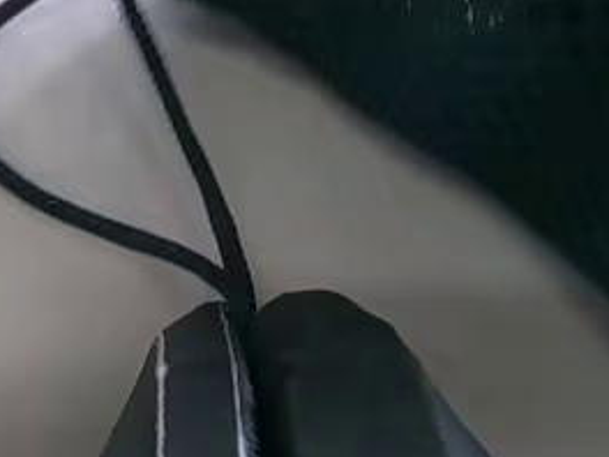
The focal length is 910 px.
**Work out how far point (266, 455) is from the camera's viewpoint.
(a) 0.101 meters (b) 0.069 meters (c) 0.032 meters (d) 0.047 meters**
b

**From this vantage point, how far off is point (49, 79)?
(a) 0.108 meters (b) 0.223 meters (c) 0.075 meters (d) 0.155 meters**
a

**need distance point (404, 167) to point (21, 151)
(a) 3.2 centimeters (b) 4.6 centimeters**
b

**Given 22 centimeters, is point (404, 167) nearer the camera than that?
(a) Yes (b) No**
a

